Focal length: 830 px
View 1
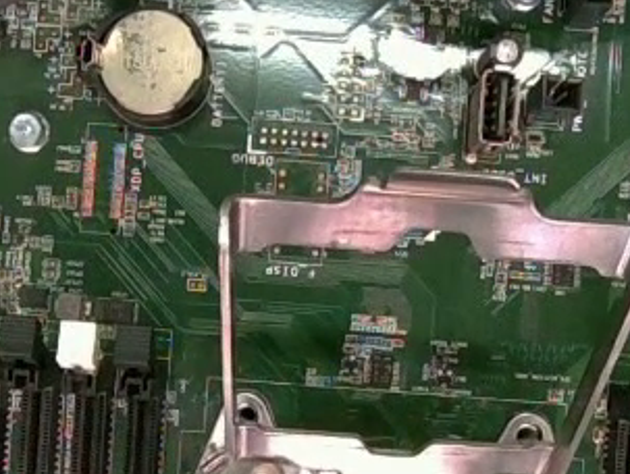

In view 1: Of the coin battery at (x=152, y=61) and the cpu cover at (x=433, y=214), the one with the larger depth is the coin battery.
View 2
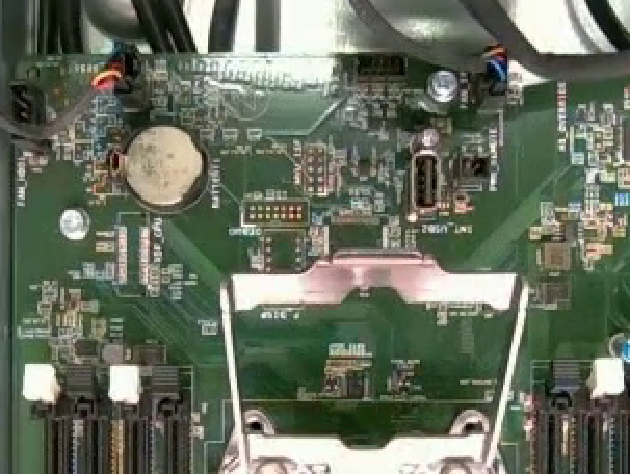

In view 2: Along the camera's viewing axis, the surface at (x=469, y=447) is 0.20 m out.
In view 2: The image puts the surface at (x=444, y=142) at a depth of 0.22 m.
